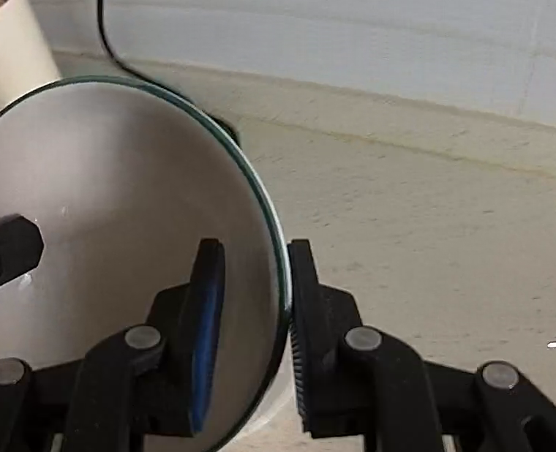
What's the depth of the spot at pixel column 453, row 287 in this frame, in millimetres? 270mm
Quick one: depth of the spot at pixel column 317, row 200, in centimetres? 32.5cm
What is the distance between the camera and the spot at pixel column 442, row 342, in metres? 0.249m
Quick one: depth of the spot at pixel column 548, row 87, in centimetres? 26.9cm
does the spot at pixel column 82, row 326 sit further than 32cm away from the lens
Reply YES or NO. NO
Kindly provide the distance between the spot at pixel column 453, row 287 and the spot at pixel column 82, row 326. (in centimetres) 21.8cm
